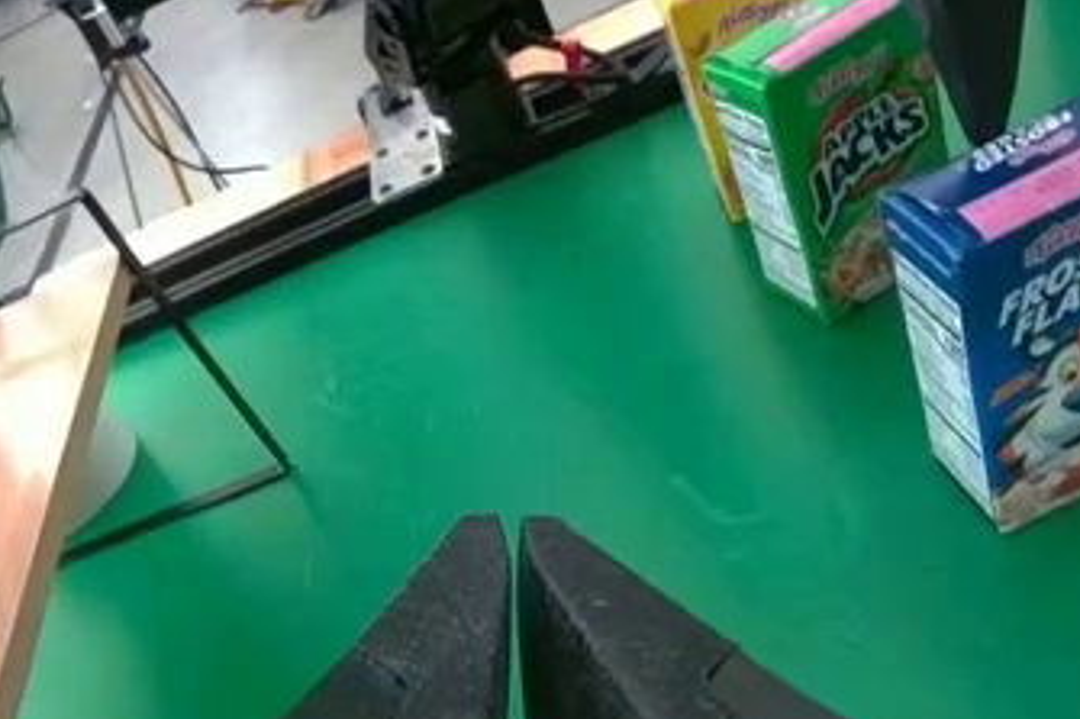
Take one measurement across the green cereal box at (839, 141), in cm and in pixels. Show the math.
Actual size ~ 12.1 cm
Opposite edges: (800, 5), (882, 287)
Size in pixels = sqrt((882 - 800)**2 + (287 - 5)**2) = 294 px
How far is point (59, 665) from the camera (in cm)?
50.2
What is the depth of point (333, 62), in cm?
316.8
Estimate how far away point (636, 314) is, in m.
0.506
